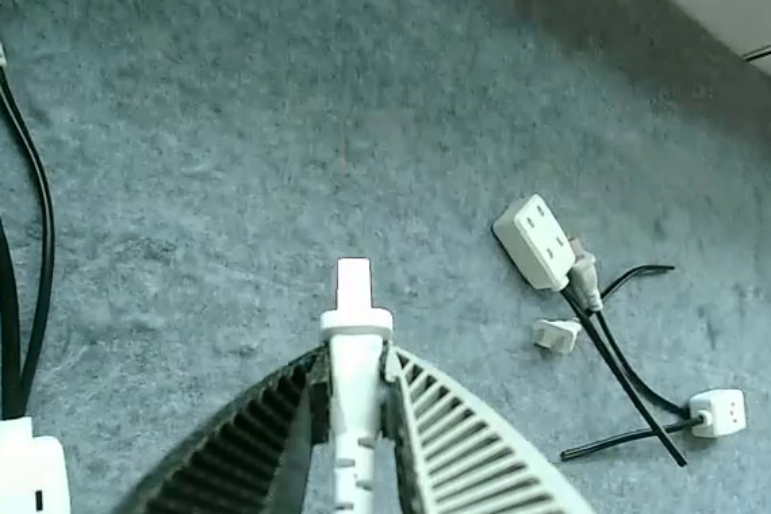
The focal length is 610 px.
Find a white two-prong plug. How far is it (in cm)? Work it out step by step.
Position in the image: (721, 410)
Opposite edges: (718, 390), (718, 436)
Size in the image = 436 - 390 = 46 px
True size ≈ 3.2 cm
Distance = focal length * true size / size in the image = 610 * 3.2 / 46 = 42.4 cm
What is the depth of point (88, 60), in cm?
25.0
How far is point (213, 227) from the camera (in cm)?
26.7
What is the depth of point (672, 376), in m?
0.441
